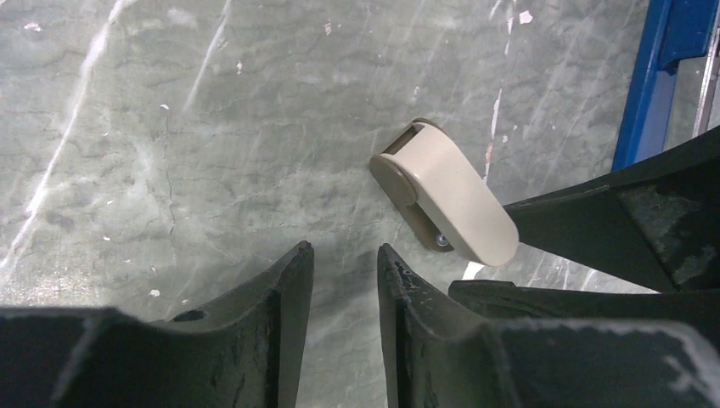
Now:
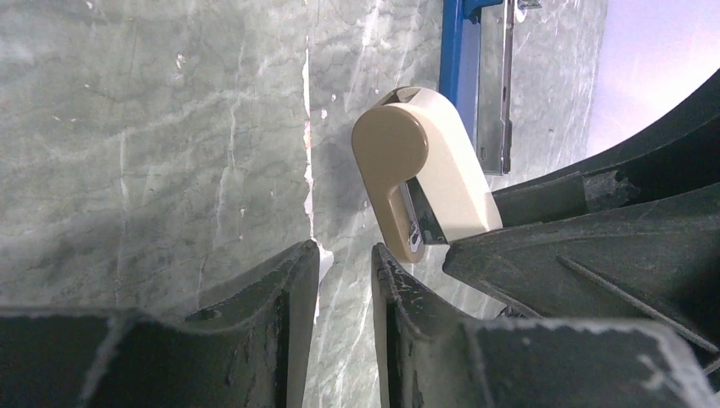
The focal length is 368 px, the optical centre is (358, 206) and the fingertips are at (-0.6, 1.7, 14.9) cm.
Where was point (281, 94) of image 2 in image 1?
[475, 119]
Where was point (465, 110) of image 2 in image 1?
[647, 155]
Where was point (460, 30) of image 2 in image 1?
[652, 80]
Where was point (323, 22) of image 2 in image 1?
[517, 70]
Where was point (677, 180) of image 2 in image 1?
out of view
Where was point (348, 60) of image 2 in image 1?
[532, 100]
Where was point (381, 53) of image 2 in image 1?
[563, 97]
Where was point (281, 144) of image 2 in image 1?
[468, 155]
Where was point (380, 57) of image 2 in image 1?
[562, 100]
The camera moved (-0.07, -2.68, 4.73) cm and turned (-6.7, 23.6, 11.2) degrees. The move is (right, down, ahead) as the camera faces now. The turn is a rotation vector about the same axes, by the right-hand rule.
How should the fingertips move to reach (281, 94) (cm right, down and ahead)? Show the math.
Same point in image 1: (475, 119)
Lens distortion: small
With the camera's turn undone = (475, 119) rotated by (6.7, -23.6, -11.2) degrees = (298, 69)
Shift in y = 69 - 94 = -25 px
Pixels from centre = 69 - 206 = -137 px
Depth = (focal length * move down - pixels from centre * move ahead) / shift = (368 * (-2.68) - (-137) * 4.73) / (-25) = (-986.24 - (-648.01)) / (-25) = -338.23 / (-25) = 13.5 cm
Right of the camera = (x - centre x) * depth / focal length = (281 - 358) * 13.5 / 368 = -2.8 cm
Down from the camera = (y - centre y) * depth / focal length = (94 - 206) * 13.5 / 368 = -4.1 cm
Offset = (right, down, depth) - fingertips = (-2.8, -4.1, 13.5) - (-0.6, 1.7, 14.9) = (-2.2, -5.8, -1.4) cm
Would the fingertips close on that exact spot? no
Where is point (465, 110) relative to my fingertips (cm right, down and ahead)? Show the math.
Same point in image 1: (647, 155)
Lens distortion: small, but the parallax is too slight for a reliable depth
Estimated depth ~ 21.8 cm
Right of the camera = (x - centre x) * depth / focal length = (465 - 358) * 21.8 / 368 = 6.3 cm
Down from the camera = (y - centre y) * depth / focal length = (110 - 206) * 21.8 / 368 = -5.7 cm
Offset = (right, down, depth) - fingertips = (6.3, -5.7, 21.8) - (-0.6, 1.7, 14.9) = (6.9, -7.4, 6.9) cm
Would the fingertips close on that exact spot? no
